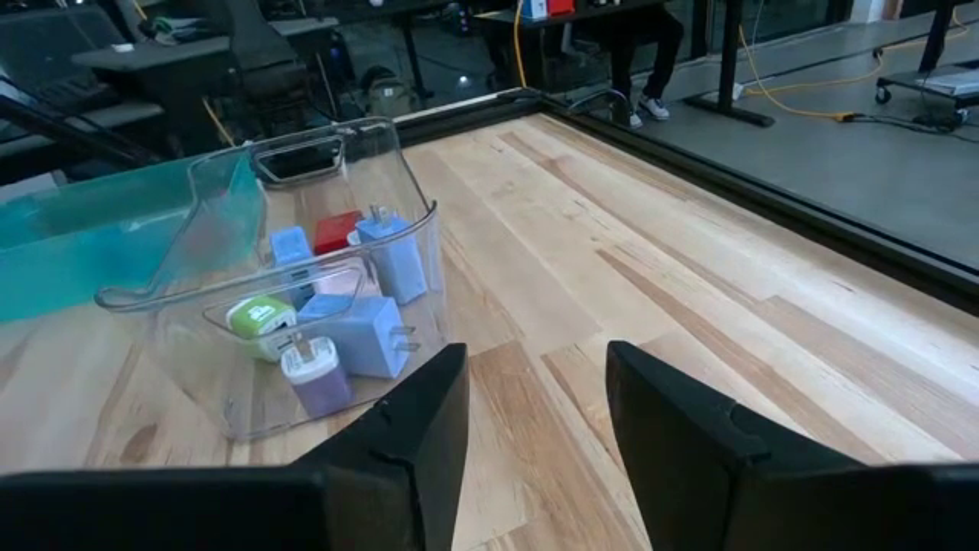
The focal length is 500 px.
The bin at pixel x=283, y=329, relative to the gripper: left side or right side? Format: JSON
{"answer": "left"}
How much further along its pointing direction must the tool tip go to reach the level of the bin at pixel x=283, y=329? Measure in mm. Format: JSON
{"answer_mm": 141}
